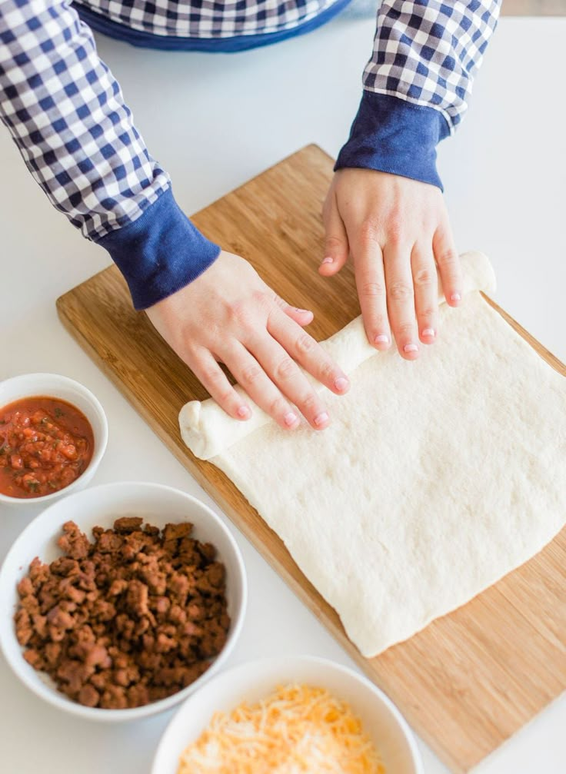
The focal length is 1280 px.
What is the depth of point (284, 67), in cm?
139.3
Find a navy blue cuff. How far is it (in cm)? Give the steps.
Location: (159, 251)
Opposite edges: (125, 278), (194, 227)
Apparent span = sqrt((194 - 125)^2 + (278 - 227)^2) = 86 px
Real span ≈ 7.5 cm
Depth = focal length * real span / apparent span = 1280 * 7.5 / 86 = 111.6 cm
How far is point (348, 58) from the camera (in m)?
1.40
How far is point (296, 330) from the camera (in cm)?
113.1
